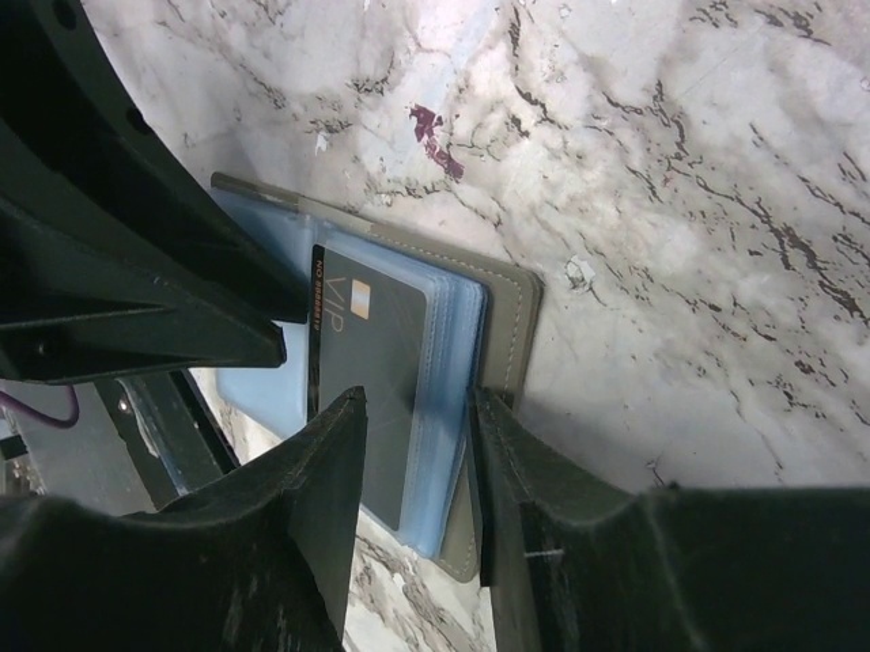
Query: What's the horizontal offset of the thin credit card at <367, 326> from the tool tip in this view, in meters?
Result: The side offset from the fingertips to the thin credit card at <367, 326> works out to 0.016 m left.
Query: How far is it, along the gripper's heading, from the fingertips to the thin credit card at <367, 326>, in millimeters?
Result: Along where the gripper points, the separation between its tips and the thin credit card at <367, 326> is 27 mm.
